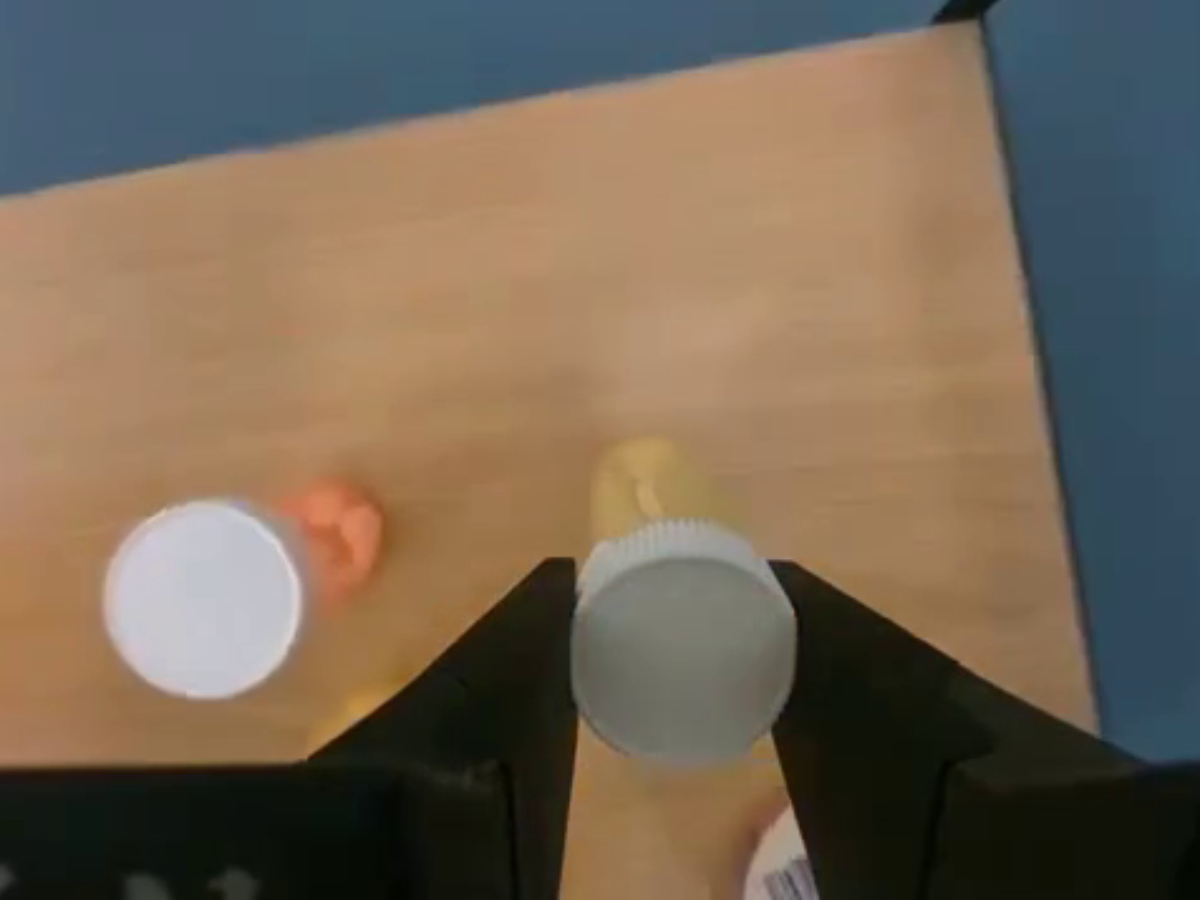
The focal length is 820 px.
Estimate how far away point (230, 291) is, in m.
0.166
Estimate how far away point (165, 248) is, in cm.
16.5
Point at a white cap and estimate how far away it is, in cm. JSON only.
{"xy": [205, 583], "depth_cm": 10.7}
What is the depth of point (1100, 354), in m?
0.217
